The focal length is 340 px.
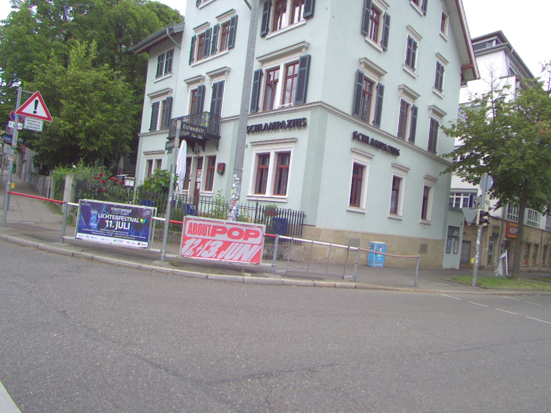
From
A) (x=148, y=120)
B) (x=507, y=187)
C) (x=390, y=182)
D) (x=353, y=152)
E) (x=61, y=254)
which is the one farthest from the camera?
(x=148, y=120)

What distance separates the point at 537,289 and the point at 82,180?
1925 cm

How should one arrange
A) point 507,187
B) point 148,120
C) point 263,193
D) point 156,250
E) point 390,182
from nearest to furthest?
point 156,250, point 263,193, point 390,182, point 507,187, point 148,120

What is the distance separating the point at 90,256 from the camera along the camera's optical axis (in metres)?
7.52

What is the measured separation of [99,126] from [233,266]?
19.8m

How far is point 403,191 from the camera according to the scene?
1646 centimetres

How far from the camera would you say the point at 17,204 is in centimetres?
1604

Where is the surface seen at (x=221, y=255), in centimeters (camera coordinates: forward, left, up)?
(801, 126, -112)

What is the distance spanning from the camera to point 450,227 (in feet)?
65.9

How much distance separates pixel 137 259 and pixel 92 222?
1405 mm

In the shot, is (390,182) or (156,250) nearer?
(156,250)

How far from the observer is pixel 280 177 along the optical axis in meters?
14.3

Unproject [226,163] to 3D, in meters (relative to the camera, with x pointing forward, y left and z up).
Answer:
(15.91, 2.23, 1.89)

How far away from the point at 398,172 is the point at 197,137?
11143 millimetres

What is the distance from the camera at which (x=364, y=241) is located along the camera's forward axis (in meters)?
14.5

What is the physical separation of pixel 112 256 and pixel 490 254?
2708cm

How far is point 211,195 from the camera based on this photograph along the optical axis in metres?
16.5

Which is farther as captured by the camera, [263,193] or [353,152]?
[263,193]

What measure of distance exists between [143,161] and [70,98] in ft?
21.8

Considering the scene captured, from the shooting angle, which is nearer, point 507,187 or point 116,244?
point 116,244

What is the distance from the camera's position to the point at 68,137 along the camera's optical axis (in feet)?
76.4

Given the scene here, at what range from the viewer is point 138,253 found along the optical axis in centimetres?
858

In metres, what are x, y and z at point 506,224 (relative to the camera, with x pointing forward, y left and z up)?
(26.52, -18.65, -1.40)
